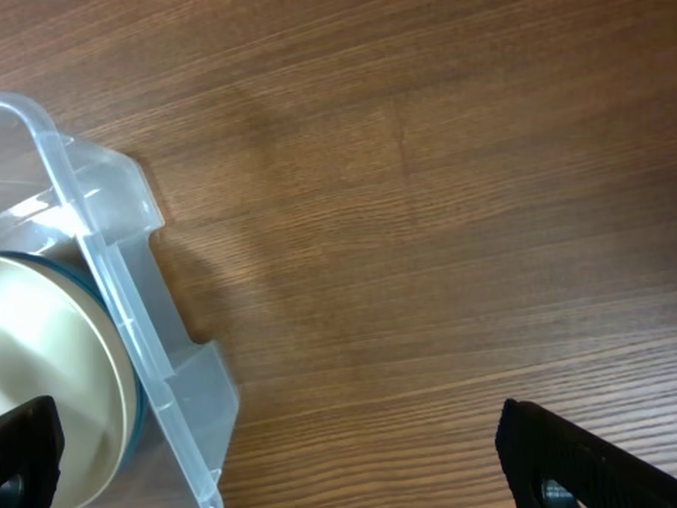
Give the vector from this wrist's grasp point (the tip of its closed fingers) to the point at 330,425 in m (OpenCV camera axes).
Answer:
(0.003, 0.107, 0.284)

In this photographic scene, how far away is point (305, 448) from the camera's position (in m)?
0.38

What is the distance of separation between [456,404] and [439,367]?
33mm

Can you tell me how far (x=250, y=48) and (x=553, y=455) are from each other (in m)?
0.34

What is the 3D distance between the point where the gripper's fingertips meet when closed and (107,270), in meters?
0.18

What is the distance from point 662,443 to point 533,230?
0.19 m

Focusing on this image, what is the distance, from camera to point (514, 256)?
357 mm

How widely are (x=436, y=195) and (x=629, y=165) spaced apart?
135mm

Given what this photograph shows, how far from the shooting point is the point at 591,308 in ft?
1.18

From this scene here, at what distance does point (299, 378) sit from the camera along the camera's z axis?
374mm

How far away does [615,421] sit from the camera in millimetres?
370

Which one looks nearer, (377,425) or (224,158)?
(224,158)

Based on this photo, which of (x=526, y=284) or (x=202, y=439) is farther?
(x=526, y=284)

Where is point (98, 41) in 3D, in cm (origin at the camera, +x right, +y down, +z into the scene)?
(-19.1, -16.9, 34.3)

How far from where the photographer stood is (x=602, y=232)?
353mm

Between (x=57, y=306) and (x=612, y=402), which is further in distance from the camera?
(x=612, y=402)

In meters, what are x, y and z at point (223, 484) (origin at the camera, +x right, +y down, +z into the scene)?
(-0.100, 0.200, 0.388)

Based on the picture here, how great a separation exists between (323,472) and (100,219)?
0.894 feet

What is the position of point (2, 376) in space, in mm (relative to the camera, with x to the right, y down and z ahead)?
(-281, 102, 353)

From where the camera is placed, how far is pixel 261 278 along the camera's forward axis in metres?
0.36

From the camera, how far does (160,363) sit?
24.6cm

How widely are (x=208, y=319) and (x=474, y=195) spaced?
9.08 inches

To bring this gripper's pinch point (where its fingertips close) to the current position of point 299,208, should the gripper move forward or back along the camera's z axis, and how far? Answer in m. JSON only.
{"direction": "forward", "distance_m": 0.262}

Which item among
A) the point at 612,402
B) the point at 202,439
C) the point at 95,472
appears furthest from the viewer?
the point at 612,402

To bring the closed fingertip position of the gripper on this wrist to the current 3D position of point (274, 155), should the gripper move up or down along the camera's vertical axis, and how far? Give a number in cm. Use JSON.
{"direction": "up", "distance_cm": 11.0}

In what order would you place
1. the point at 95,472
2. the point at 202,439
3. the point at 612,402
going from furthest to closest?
the point at 612,402
the point at 95,472
the point at 202,439

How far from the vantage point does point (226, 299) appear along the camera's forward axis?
1.204ft
